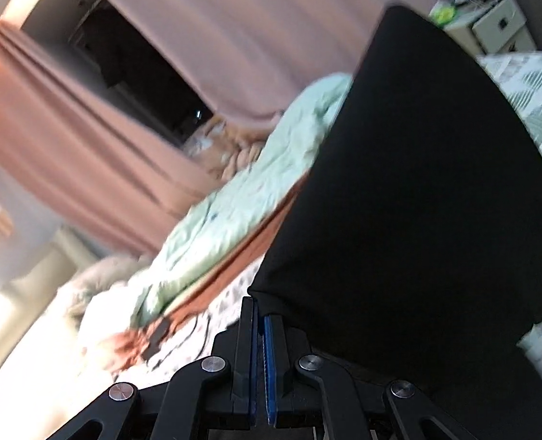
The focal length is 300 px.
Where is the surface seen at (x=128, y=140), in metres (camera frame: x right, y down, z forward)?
(-0.675, -0.386, 1.268)

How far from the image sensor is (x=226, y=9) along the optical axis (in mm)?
1141

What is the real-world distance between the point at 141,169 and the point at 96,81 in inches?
31.05

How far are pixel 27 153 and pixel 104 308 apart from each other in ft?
3.707

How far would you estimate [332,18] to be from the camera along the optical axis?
45.58 inches

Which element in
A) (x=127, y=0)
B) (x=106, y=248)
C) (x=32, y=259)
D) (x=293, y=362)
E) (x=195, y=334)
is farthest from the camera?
(x=106, y=248)

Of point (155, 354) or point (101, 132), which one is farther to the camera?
point (101, 132)

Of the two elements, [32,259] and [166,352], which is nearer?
[166,352]

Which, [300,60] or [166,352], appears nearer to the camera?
[166,352]

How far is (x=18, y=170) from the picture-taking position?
1.359 meters

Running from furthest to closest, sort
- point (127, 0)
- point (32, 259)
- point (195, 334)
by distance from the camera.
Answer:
point (32, 259), point (127, 0), point (195, 334)

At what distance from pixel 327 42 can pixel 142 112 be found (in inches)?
49.79

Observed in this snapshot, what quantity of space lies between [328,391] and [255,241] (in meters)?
0.762

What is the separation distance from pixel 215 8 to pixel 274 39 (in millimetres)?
326

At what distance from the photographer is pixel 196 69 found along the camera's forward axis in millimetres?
1172

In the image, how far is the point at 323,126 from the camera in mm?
880

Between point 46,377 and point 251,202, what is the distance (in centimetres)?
115.1

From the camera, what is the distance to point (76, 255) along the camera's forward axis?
59.90 inches

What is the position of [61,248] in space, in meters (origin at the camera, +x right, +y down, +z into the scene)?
(-1.282, 0.168, 1.485)

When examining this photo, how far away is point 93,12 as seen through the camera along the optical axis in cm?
142.7

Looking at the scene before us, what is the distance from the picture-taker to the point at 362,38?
1185 millimetres

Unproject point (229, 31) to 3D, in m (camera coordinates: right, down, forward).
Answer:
(-0.179, -0.881, 1.170)

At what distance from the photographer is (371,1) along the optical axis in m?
1.076
